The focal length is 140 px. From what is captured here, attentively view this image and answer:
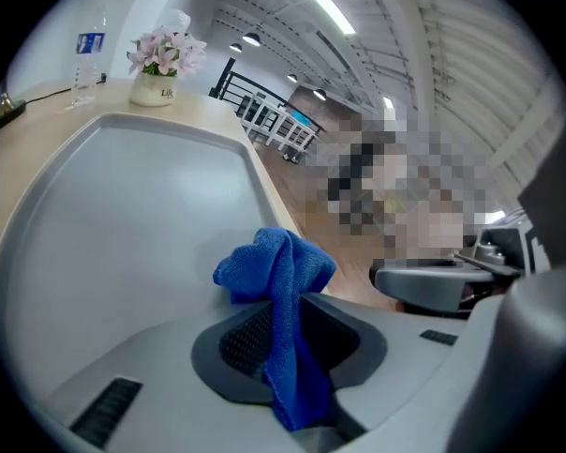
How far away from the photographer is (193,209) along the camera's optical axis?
0.128m

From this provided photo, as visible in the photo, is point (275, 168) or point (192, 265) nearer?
point (192, 265)

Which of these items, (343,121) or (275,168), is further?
(343,121)

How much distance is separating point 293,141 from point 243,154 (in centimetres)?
392.3

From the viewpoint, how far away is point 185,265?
0.315 ft

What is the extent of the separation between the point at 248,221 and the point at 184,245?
7.4 cm

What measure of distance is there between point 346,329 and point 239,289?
0.250ft

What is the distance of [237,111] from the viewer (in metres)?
2.661

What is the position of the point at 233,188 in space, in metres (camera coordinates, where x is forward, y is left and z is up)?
(0.180, 0.066, 0.052)

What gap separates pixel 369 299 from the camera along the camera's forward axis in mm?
1583

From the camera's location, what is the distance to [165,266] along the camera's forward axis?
0.283 feet

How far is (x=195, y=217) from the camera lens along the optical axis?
12.5 centimetres

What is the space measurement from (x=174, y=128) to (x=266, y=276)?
263 mm

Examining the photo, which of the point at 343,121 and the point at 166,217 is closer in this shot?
the point at 166,217

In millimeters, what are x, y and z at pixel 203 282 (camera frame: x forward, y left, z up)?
(97, 61, -44)

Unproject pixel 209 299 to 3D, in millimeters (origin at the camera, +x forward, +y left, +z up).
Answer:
(93, 55, -55)

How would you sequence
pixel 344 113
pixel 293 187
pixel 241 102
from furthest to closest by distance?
1. pixel 344 113
2. pixel 241 102
3. pixel 293 187

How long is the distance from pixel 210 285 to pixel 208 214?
0.237 feet

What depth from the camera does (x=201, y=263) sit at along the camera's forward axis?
0.345 feet

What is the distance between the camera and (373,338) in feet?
0.152

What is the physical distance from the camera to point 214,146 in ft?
0.698

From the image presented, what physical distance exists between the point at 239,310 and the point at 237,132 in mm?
433

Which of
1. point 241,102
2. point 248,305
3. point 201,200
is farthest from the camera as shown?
point 241,102
